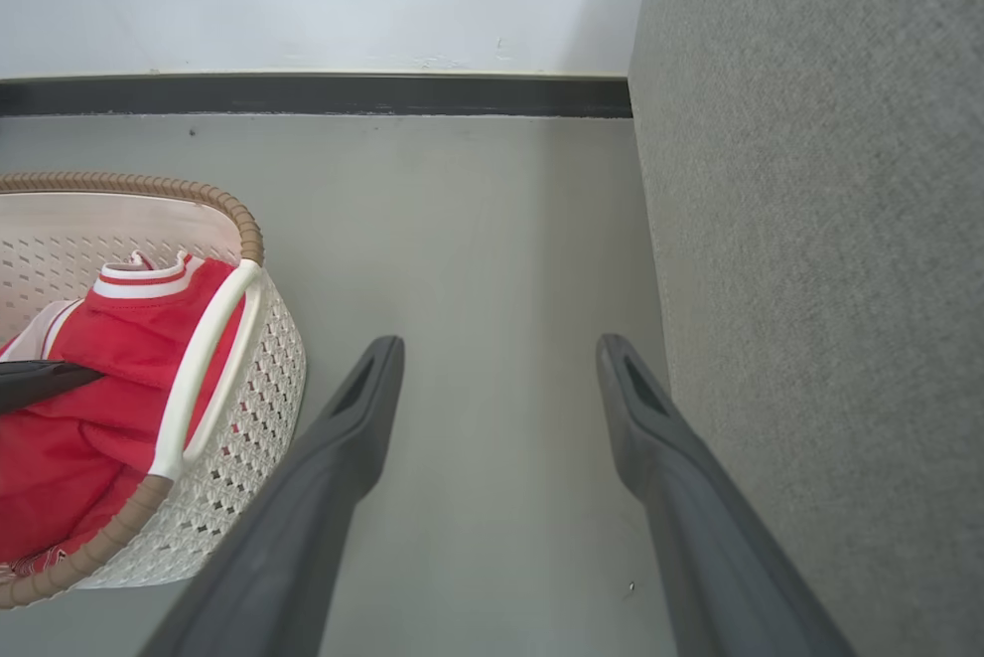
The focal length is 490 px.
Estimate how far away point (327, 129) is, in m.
0.536
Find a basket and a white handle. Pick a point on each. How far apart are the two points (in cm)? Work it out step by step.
Basket: at (16, 236), depth: about 32.7 cm
White handle: at (241, 285), depth: about 24.2 cm
Gap across the image: about 22.1 cm
Depth gap = 32.7 - 24.2 = 8.5 cm
Straight-line distance = sqrt(gap across the image^2 + depth gap^2) = sqrt(22.1^2 + 8.5^2) = 23.7 cm
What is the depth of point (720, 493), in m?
0.070
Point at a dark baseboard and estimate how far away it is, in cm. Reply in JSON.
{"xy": [541, 96], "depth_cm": 51.2}
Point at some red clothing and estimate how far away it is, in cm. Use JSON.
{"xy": [73, 444], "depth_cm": 27.1}
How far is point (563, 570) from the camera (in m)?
0.317
